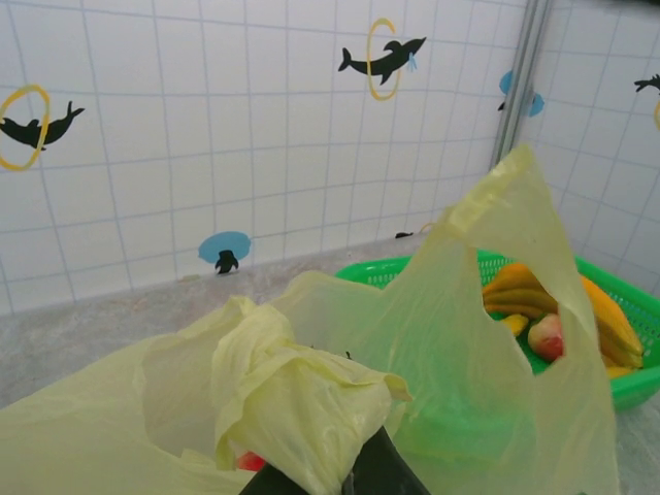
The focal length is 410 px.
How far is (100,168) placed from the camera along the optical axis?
548mm

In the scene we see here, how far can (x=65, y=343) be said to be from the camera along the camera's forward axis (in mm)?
495

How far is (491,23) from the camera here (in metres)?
0.769

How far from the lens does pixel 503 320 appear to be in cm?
53.5

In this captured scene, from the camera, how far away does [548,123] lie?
2.706 feet

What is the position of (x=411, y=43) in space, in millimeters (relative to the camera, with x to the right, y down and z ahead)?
(146, -361, 705)

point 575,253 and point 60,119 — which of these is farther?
point 575,253

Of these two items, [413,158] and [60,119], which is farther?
[413,158]

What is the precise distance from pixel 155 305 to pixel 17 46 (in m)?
0.350

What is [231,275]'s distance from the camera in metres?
0.665

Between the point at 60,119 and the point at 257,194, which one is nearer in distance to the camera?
the point at 60,119

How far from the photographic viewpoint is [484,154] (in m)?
0.908

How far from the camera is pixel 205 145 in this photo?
1.985ft

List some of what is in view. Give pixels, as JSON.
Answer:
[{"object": "bag", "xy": [308, 392]}]

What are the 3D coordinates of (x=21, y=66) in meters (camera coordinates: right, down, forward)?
(-0.358, -0.213, 0.465)

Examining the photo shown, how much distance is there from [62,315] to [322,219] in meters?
0.439

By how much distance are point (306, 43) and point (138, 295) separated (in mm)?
457

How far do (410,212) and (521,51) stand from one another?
39.6 centimetres
